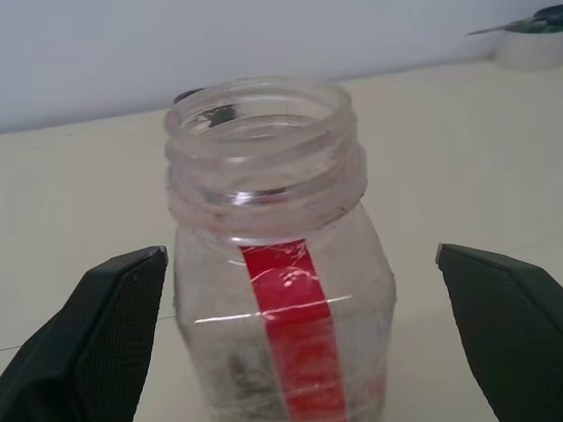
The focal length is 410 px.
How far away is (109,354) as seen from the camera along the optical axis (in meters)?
0.065

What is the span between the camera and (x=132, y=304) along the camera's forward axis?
0.249 ft

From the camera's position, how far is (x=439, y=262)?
10.4 cm

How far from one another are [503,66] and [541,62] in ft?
0.142

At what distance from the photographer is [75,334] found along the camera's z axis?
0.198 feet

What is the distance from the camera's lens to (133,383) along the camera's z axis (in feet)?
0.239

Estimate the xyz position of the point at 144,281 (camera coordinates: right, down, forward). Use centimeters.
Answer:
(-2.9, 1.5, 8.4)

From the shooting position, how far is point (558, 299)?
0.069 m

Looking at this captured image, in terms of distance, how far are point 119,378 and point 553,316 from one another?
2.85 inches

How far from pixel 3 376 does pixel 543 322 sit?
0.274 feet

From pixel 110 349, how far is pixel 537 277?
3.01 inches

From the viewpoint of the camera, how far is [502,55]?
0.549 meters

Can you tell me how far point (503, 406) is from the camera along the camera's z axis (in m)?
0.074

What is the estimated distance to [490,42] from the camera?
57.6cm

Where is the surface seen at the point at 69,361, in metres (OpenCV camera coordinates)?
(-0.031, 0.022, 0.056)

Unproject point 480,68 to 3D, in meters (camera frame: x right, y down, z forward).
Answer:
(0.269, -0.193, 0.556)
